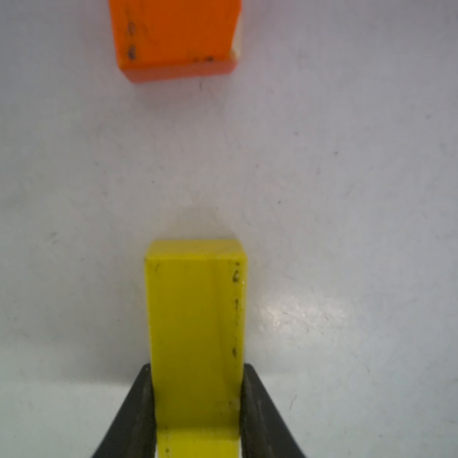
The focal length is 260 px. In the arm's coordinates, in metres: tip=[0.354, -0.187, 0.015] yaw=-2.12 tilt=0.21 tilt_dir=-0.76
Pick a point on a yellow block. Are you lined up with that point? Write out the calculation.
Yellow block: pixel (194, 317)
Where the gripper would land: (193, 375)
Offset right in the image: about 0.000 m
Offset up in the image: about 0.032 m
Image right, in the arm's axes = (cos(yaw), sin(yaw)) = (cos(-2.12), sin(-2.12)) = (-0.522, -0.853)
Image up, in the arm's axes = (-sin(yaw), cos(yaw)) = (0.853, -0.522)
Move = offset right * image right + offset up * image up = 0.000 * (-0.522, -0.853) + 0.032 * (0.853, -0.522) = (0.027, -0.017) m
Target = tip + move = (0.354, -0.187) + (0.027, -0.017) = (0.381, -0.204) m
Distance to move = sqrt(0.027^2 + (-0.017)^2) = 0.032 m
Lined up (within 0.02 m)? 0.032 >= 0.02, so no
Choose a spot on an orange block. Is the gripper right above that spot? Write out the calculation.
Orange block: pixel (174, 36)
Where the gripper would land: (193, 375)
Offset right in the image: about -0.005 m
Offset up in the image: about 0.097 m
Image right, in the arm's axes = (cos(yaw), sin(yaw)) = (cos(-2.12), sin(-2.12)) = (-0.522, -0.853)
Image up, in the arm's axes = (-sin(yaw), cos(yaw)) = (0.853, -0.522)
Move = offset right * image right + offset up * image up = -0.005 * (-0.522, -0.853) + 0.097 * (0.853, -0.522) = (0.085, -0.046) m
Target = tip + move = (0.354, -0.187) + (0.085, -0.046) = (0.439, -0.233) m
Distance to move = sqrt(0.085^2 + (-0.046)^2) = 0.097 m
Lined up (within 0.02 m)? 0.097 >= 0.02, so no
